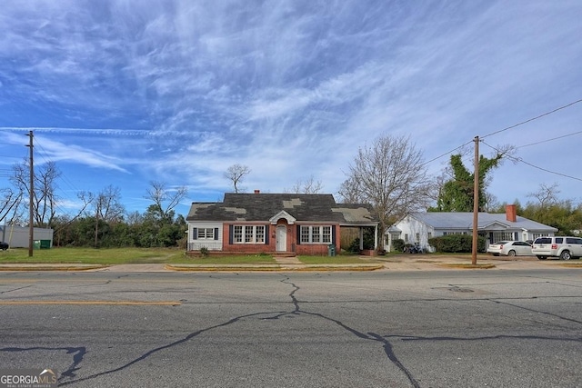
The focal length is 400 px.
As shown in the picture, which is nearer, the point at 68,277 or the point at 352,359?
the point at 352,359

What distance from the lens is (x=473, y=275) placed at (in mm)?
16641

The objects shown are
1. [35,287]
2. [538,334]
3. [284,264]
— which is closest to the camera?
[538,334]

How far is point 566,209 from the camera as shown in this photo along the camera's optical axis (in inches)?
2151

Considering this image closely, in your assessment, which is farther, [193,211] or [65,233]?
[65,233]

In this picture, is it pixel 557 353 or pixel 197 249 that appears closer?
pixel 557 353

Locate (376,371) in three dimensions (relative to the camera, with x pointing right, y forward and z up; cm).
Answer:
(101, 474, -211)

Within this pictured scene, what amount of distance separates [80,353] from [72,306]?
12.1ft

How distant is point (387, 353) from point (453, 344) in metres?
1.14

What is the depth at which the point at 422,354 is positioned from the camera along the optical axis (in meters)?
5.36

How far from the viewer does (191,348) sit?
5.57 metres

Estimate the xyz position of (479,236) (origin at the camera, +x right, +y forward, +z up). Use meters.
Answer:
(19.95, 42.03, -4.52)

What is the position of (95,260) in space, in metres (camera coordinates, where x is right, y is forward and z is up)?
(-12.54, 25.44, -4.25)

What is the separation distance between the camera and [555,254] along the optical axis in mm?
28516

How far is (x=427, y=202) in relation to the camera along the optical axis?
38031 millimetres

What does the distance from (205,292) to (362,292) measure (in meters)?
4.39

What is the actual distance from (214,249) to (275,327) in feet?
84.5

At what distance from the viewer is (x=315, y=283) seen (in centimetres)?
1359

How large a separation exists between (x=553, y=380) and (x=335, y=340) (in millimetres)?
2772

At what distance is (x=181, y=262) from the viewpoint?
79.5ft

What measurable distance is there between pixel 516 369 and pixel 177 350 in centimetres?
437

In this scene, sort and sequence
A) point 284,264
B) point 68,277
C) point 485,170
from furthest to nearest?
point 485,170 → point 284,264 → point 68,277

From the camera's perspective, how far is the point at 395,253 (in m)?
41.8
